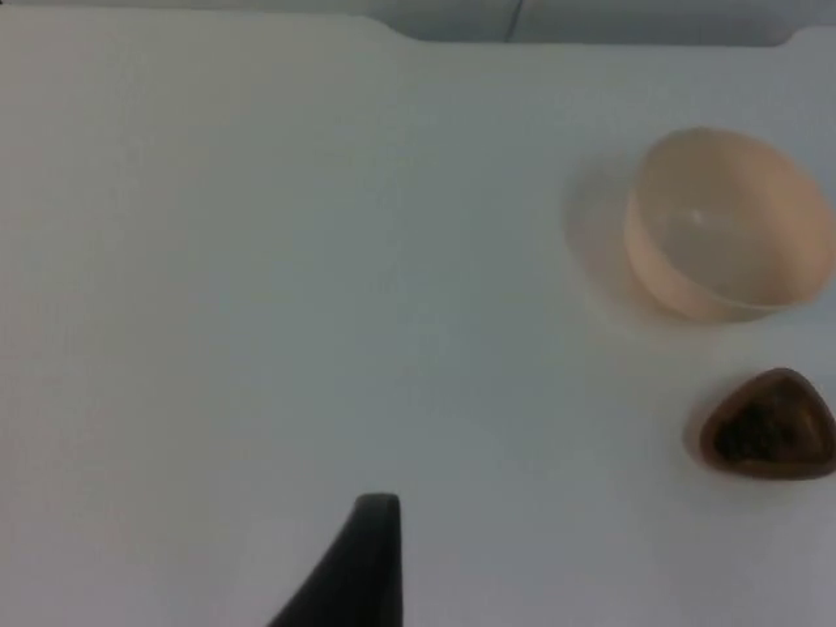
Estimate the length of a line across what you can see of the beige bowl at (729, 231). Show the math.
Physical span: about 12.9 cm
Edge pixels: (730, 132), (730, 319)
Span in pixels = 319 - 132 = 187 px
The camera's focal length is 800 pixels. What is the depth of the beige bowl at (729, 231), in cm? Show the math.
Depth = focal length * physical span / span in pixels = 800 * 12.9 / 187 = 55.2 cm
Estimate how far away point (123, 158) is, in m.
0.534
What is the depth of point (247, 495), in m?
0.447
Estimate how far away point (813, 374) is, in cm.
56.0
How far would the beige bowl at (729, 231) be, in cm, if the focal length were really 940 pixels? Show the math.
Depth = focal length * physical span / span in pixels = 940 * 12.9 / 187 = 64.8 cm
